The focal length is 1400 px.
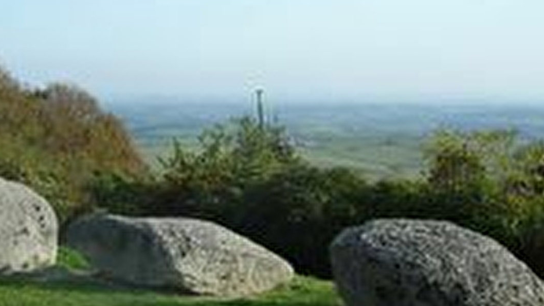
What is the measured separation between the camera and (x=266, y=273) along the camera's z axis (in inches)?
707

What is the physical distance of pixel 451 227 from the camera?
15.7 meters

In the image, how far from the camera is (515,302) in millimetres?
14793

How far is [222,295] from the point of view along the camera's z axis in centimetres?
1725

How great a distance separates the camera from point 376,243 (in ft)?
49.6

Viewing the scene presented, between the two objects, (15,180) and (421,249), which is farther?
(15,180)

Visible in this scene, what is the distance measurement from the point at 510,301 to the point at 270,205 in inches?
294

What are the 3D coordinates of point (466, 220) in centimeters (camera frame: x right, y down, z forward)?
(278, 97, 2020)

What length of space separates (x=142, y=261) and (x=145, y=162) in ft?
93.9

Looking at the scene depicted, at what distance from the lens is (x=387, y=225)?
15.6 meters

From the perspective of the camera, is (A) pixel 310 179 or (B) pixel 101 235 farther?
(A) pixel 310 179

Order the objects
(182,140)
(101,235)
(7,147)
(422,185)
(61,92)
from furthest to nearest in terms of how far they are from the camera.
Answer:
1. (61,92)
2. (182,140)
3. (7,147)
4. (422,185)
5. (101,235)

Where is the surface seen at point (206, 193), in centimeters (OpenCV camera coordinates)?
(-109, 67, 2324)

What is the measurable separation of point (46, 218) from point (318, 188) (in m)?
4.55

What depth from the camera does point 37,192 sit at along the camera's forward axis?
931 inches

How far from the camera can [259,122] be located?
3117 centimetres

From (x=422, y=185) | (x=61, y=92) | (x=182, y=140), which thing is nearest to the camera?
(x=422, y=185)

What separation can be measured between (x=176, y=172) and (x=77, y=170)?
10.5 ft

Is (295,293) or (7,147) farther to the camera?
(7,147)

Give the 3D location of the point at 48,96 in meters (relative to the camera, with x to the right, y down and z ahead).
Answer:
(-8.17, -2.05, 51.01)

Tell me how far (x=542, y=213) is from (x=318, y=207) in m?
3.37

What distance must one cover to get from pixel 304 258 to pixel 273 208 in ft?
3.29

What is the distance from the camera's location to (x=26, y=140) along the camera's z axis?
39508 mm
